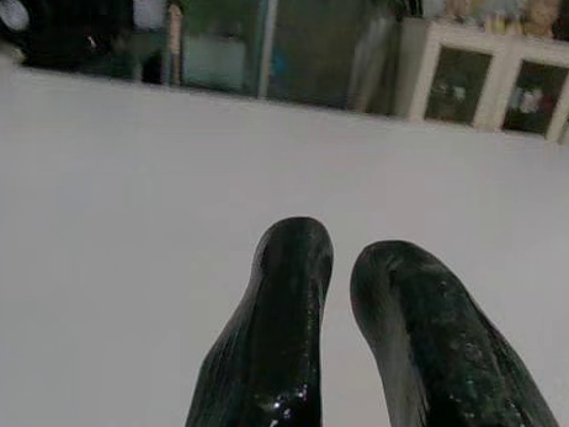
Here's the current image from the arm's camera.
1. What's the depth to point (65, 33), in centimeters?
Estimated at 100.2 cm.
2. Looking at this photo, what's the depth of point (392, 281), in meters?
It's about 0.082 m away.
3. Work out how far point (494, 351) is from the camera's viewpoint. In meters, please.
It's about 0.064 m away.
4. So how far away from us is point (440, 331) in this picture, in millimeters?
65 mm from the camera.
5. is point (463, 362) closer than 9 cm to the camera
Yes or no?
Yes.
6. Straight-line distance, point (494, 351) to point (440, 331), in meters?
~0.008 m
